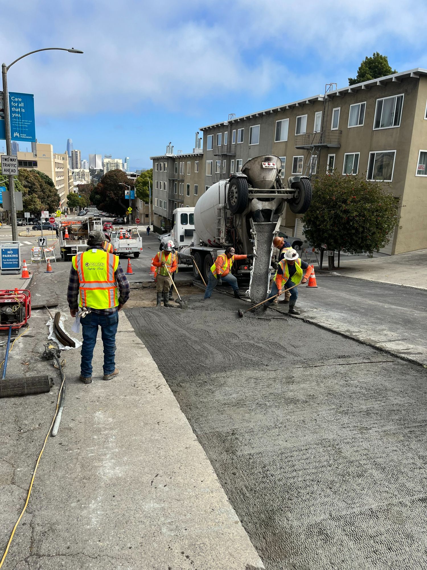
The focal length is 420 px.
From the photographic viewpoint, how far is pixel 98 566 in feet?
8.79

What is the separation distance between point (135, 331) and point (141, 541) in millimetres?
4968

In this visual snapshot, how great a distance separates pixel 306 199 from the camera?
1085cm

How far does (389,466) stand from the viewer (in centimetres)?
370

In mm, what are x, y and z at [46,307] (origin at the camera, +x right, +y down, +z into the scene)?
(-3864, 512, 9742)

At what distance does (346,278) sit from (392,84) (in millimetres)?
12849

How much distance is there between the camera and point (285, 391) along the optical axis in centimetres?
517

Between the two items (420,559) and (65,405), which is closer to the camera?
(420,559)

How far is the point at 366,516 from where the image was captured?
3133 mm

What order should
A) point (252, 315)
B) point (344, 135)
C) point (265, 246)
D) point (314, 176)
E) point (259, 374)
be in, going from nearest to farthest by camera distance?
point (259, 374) < point (252, 315) < point (265, 246) < point (314, 176) < point (344, 135)

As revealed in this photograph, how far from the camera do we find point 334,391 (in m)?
5.17

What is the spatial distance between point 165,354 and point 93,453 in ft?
8.73

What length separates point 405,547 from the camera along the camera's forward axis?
2.85m

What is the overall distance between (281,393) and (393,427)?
1.30 meters

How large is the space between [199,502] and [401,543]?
1.45 meters

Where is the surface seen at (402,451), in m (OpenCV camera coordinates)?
(1.75, 1.55, 3.91)

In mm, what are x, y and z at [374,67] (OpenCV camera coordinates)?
(15396, -20760, 40188)

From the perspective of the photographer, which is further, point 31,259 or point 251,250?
point 31,259

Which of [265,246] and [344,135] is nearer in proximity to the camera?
[265,246]

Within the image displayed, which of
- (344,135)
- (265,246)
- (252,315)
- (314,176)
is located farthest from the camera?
(344,135)

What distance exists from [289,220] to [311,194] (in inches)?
885

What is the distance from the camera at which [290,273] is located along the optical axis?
362 inches

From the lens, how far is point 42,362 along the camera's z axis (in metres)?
6.07
